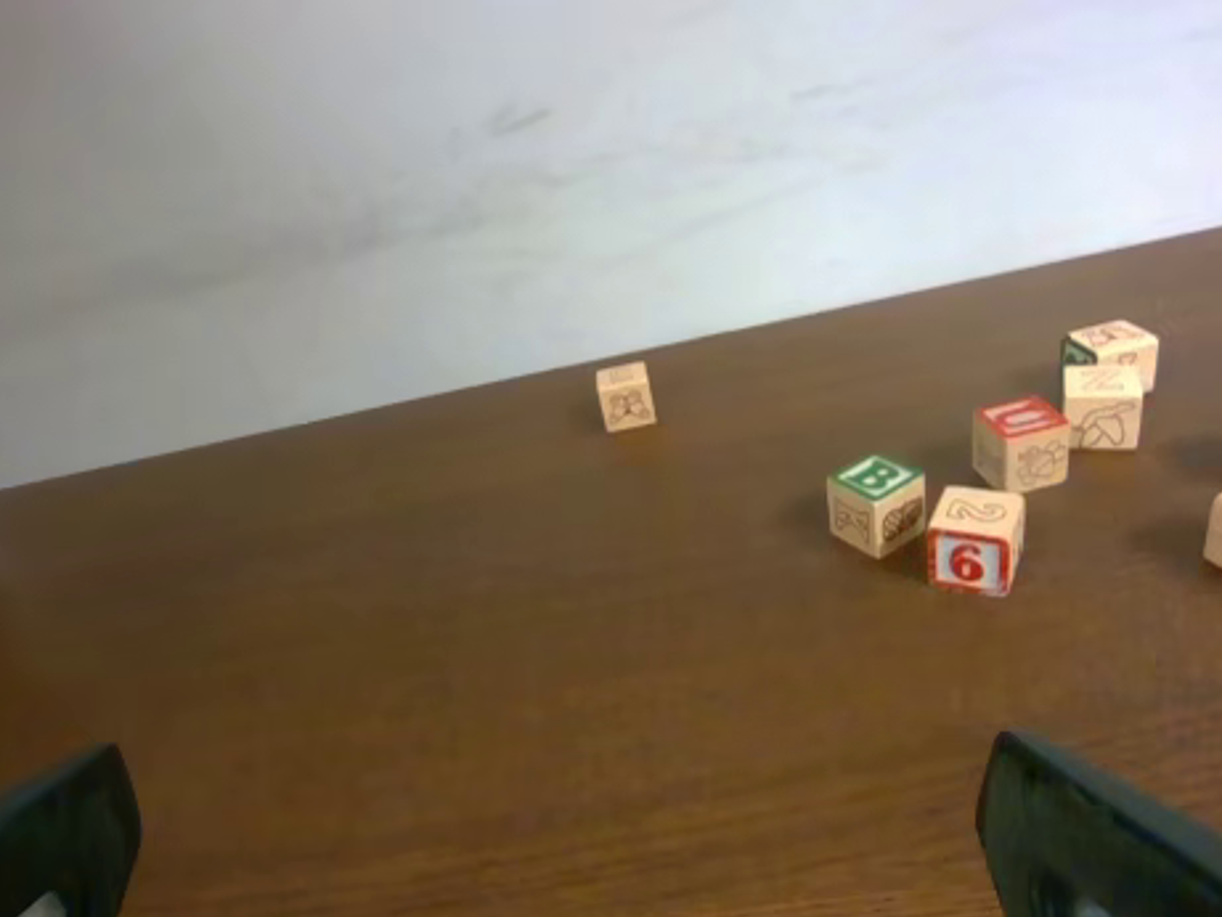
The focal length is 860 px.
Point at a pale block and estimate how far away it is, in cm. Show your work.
Position in the image: (976, 526)
Edges: (969, 593), (981, 490)
Span in the image = √((981 - 969)² + (593 - 490)²) = 104 px
Real span ≈ 4.1 cm
Depth = focal length × real span / span in the image = 860 × 4.1 / 104 = 33.9 cm
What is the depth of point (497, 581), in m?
0.422
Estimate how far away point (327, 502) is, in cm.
53.5
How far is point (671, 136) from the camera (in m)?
0.548
